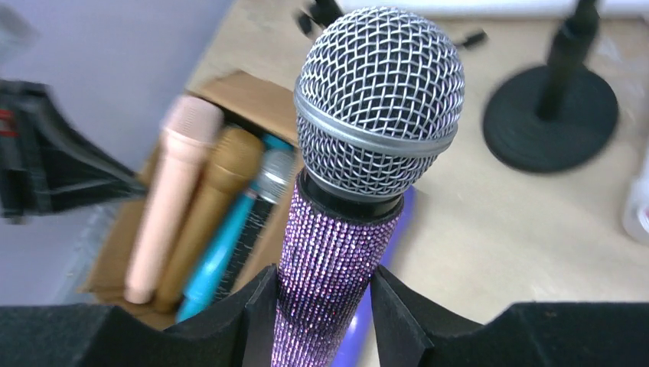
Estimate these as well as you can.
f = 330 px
true distance the spot at (336, 145) to the purple glitter microphone at (348, 229): 28 mm
estimated depth of the purple glitter microphone at (348, 229): 98 mm
depth of the spot at (551, 290): 288 mm
